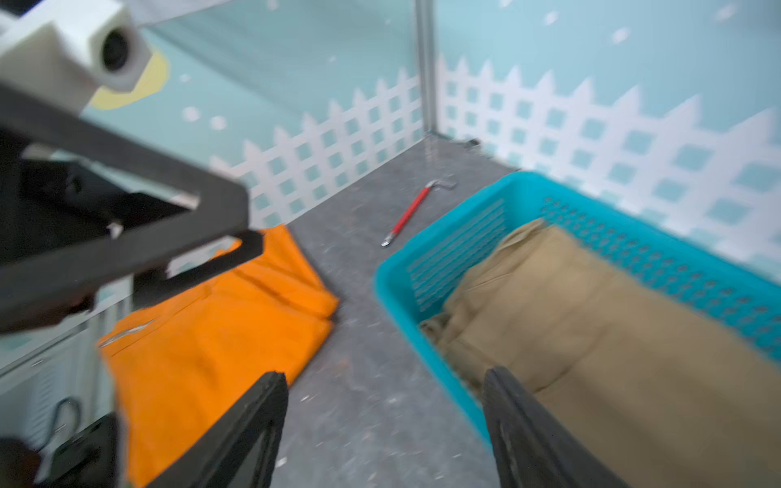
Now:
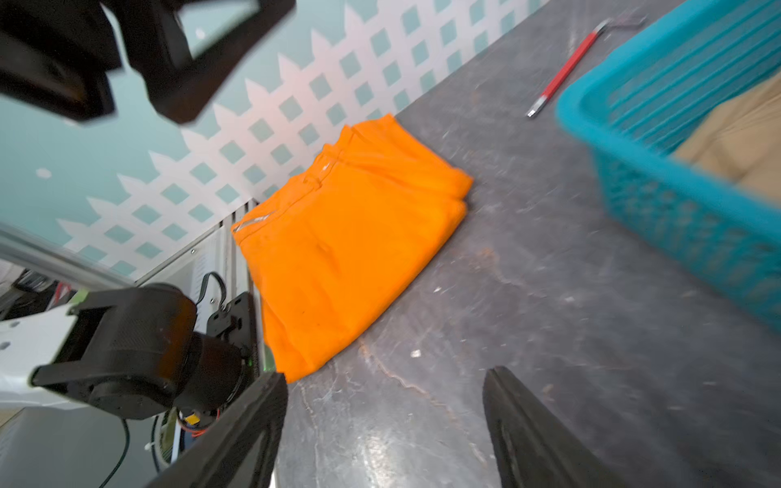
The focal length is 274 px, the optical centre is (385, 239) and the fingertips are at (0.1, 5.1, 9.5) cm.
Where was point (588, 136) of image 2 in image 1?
[385, 306]
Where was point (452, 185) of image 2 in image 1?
[321, 306]
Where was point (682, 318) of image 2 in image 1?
[449, 410]
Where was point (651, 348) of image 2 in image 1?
[432, 434]
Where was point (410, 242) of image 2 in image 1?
[283, 357]
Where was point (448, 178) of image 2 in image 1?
[319, 300]
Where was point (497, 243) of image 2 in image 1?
[352, 354]
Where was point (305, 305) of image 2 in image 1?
[178, 428]
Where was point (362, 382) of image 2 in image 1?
out of view
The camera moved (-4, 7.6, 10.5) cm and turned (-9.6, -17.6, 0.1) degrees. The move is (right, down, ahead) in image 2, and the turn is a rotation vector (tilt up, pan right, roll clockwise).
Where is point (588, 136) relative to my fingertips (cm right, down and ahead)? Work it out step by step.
In image 1: (385, 306)
Lens distortion: small, but non-square pixels can throw off triangulation
Estimated depth ≈ 17.0 cm
Right of the camera ≈ 12.7 cm
Down from the camera ≈ -6.0 cm
From the fingertips = (right, down, depth) − fingertips = (12.7, -6.0, 17.0) − (0.1, 5.1, 9.5) = (12.6, -11.1, 7.5) cm
Between the fingers? no
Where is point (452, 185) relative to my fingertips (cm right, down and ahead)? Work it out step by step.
In image 1: (321, 306)
Lens distortion: small, but non-square pixels can throw off triangulation
Estimated depth ≈ 30.3 cm
Right of the camera ≈ 7.4 cm
Down from the camera ≈ -5.6 cm
From the fingertips = (right, down, depth) − fingertips = (7.4, -5.6, 30.3) − (0.1, 5.1, 9.5) = (7.3, -10.7, 20.8) cm
Between the fingers? no
